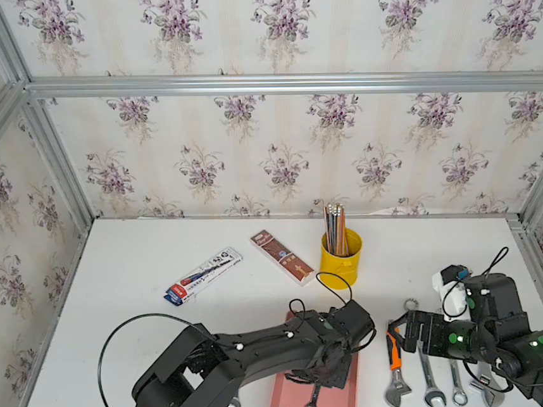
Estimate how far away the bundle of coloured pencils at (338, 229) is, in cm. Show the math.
Endpoints: (336, 204), (339, 254)
Real size ≈ 11.6 cm
Size in the image = √((339 − 336)² + (254 − 204)²) = 50 px
Focal length ≈ 460 px
Distance from the camera = focal length × real size ÷ size in the image = 460 × 11.6 ÷ 50 = 106.7 cm
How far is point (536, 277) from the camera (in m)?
1.14
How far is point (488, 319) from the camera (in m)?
0.62
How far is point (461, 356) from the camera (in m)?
0.69
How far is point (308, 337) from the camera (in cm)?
65.2
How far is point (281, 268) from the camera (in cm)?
111.5
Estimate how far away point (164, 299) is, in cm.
106.1
